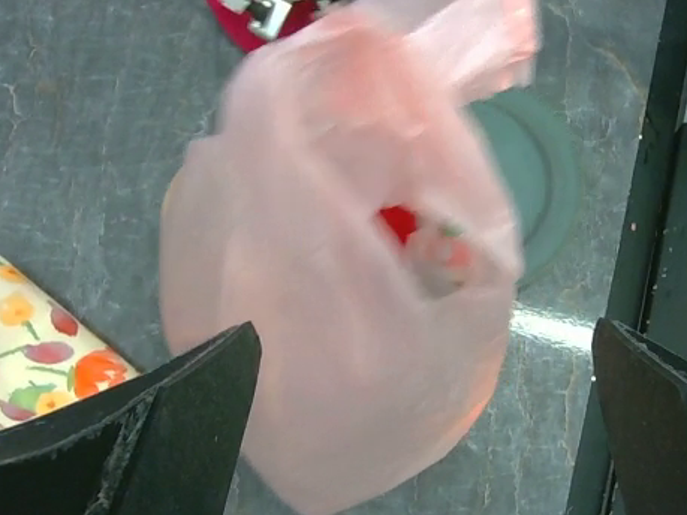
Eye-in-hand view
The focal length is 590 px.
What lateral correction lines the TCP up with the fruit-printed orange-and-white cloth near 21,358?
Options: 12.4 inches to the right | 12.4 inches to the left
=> 12.4 inches to the left
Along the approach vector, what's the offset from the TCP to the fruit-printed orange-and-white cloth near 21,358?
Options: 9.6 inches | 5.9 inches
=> 5.9 inches
